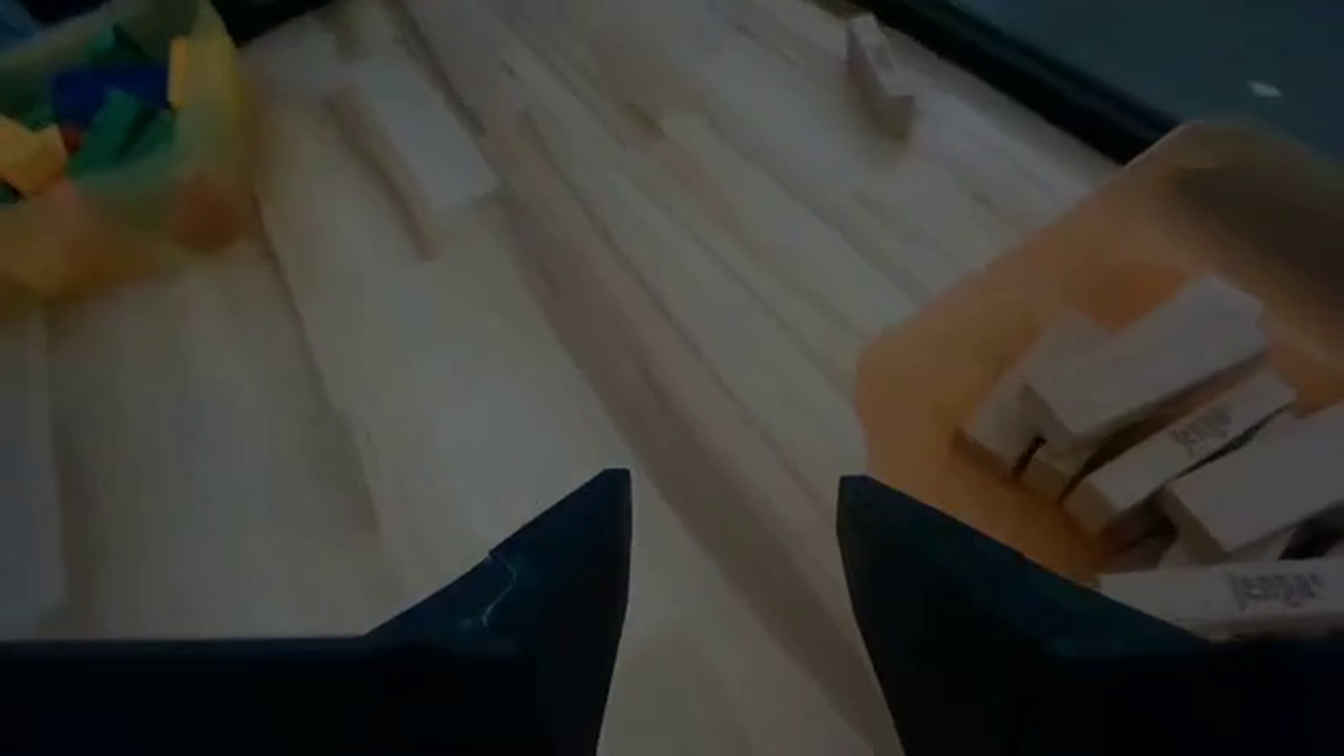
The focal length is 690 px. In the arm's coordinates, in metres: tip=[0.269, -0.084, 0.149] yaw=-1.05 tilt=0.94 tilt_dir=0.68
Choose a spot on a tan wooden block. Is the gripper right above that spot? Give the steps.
Tan wooden block: pixel (1198, 337)
Going straight down, the gripper lands at: (799, 670)
Offset right in the picture: about 0.142 m
Offset up in the picture: about 0.091 m
Picture right, in the arm's axes = (cos(yaw), sin(yaw)) = (cos(-1.05), sin(-1.05)) = (0.498, -0.867)
Picture up, in the arm's axes = (-sin(yaw), cos(yaw)) = (0.867, 0.498)
Move = offset right * picture right + offset up * picture up = 0.142 * (0.498, -0.867) + 0.091 * (0.867, 0.498) = (0.150, -0.078) m
Goal = tip + move = (0.269, -0.084) + (0.150, -0.078) = (0.419, -0.162) m
Distance to move = sqrt(0.150^2 + (-0.078)^2) = 0.169 m
Lined up (within 0.02 m)? 0.169 >= 0.02, so no
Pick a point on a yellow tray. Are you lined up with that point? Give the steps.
Yellow tray: pixel (1225, 206)
Going straight down, the gripper lands at: (799, 670)
Offset right in the picture: about 0.186 m
Offset up in the picture: about 0.164 m
Picture right, in the arm's axes = (cos(yaw), sin(yaw)) = (cos(-1.05), sin(-1.05)) = (0.498, -0.867)
Picture up, in the arm's axes = (-sin(yaw), cos(yaw)) = (0.867, 0.498)
Move = offset right * picture right + offset up * picture up = 0.186 * (0.498, -0.867) + 0.164 * (0.867, 0.498) = (0.235, -0.080) m
Goal = tip + move = (0.269, -0.084) + (0.235, -0.080) = (0.504, -0.164) m
Distance to move = sqrt(0.235^2 + (-0.080)^2) = 0.248 m
Lined up (within 0.02 m)? 0.248 >= 0.02, so no
